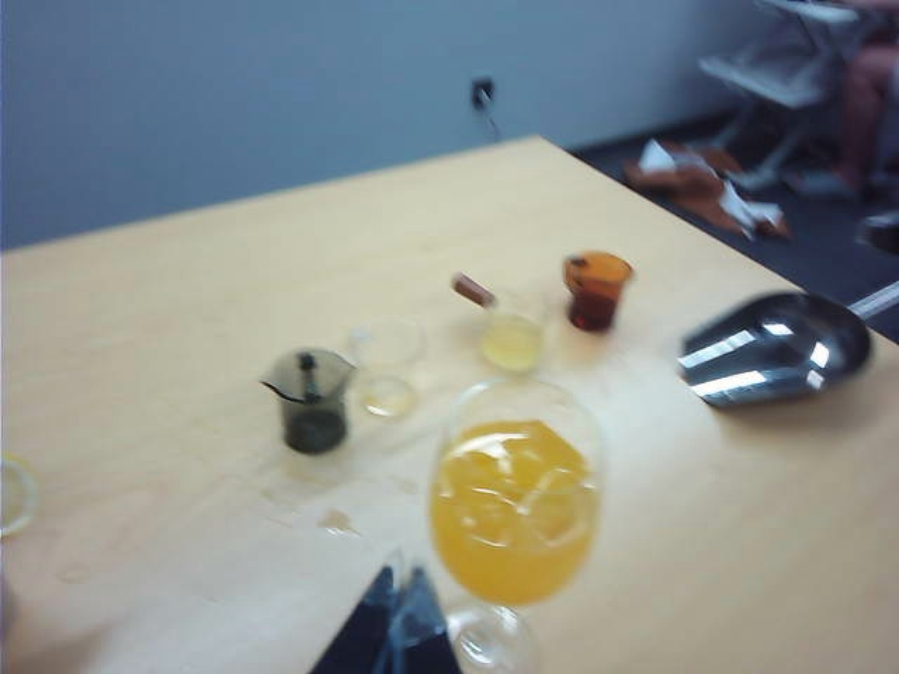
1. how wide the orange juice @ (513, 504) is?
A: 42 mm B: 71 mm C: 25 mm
B: 71 mm
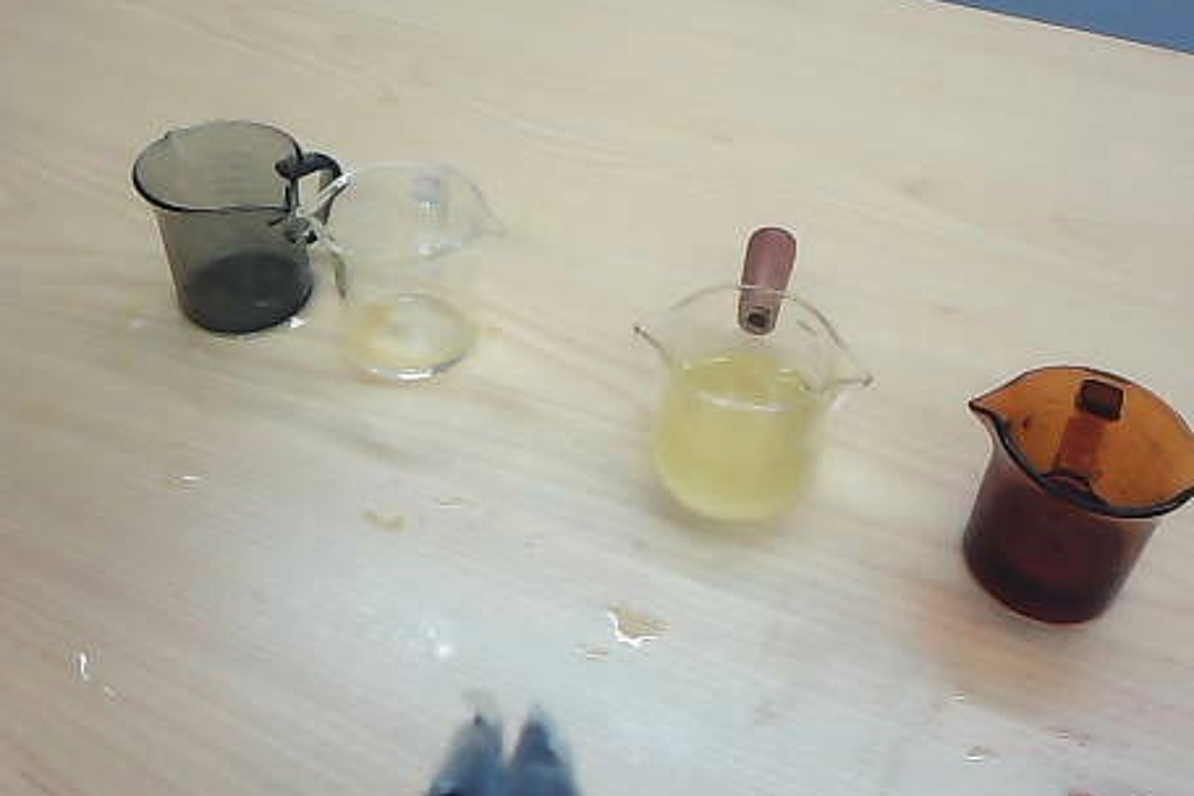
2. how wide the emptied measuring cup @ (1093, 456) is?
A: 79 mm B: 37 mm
A: 79 mm
